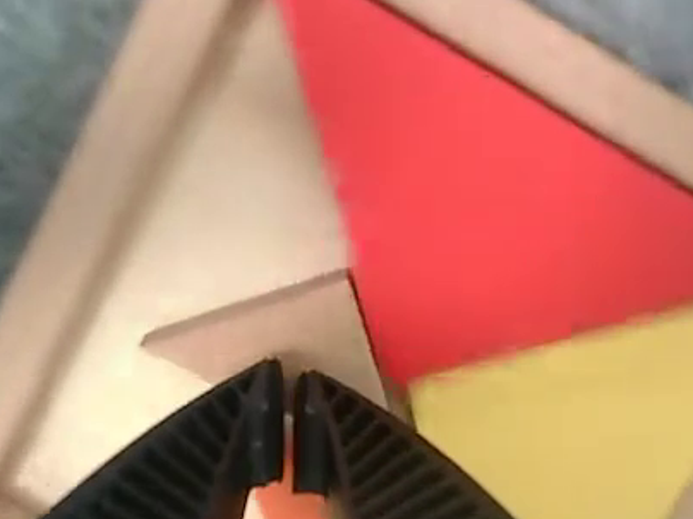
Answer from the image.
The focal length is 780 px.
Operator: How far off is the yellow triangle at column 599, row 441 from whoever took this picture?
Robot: approx. 12.7 cm
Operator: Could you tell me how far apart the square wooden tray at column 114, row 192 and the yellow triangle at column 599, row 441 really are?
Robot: approx. 8.6 cm
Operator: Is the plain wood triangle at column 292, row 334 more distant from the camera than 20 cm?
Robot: nope
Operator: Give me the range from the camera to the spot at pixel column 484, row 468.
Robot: approx. 12.8 cm
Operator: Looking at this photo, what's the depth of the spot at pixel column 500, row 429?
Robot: approx. 12.7 cm
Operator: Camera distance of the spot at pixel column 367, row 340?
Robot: approx. 12.5 cm
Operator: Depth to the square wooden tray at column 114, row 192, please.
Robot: approx. 11.8 cm
